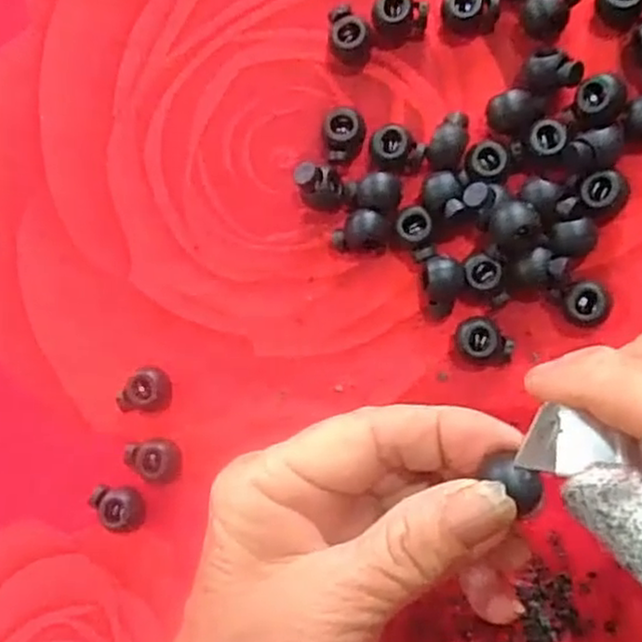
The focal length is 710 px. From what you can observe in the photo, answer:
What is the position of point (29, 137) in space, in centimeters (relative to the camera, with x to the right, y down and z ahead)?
(-11.2, -7.0, 26.9)

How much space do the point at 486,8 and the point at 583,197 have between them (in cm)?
7.3

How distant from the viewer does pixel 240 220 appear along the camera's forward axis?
25.7cm

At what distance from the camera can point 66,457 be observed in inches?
10.40

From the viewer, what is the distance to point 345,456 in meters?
0.194

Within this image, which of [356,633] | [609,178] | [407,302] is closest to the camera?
[356,633]

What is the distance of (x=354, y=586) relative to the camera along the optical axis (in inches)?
6.88

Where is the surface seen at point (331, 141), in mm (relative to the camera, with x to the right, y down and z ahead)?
(4, -62, 243)

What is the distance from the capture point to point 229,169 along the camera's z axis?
0.258 meters

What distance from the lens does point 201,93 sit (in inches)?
10.27

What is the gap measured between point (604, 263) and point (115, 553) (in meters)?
0.198

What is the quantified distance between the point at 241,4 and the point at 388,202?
0.097 metres

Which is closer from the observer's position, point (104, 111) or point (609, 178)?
point (609, 178)

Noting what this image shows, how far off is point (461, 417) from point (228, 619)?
8.0 centimetres

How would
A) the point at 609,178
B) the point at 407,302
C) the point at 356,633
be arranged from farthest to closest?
the point at 407,302, the point at 609,178, the point at 356,633

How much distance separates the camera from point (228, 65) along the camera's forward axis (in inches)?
10.27

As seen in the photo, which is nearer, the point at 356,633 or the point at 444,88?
the point at 356,633

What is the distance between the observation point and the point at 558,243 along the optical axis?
0.754ft

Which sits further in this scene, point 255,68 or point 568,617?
point 255,68

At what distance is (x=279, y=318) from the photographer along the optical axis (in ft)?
0.836

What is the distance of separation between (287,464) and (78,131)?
6.17 inches

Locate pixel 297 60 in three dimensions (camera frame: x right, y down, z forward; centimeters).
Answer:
(-0.9, -9.6, 25.8)

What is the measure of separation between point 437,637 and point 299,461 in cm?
9.6
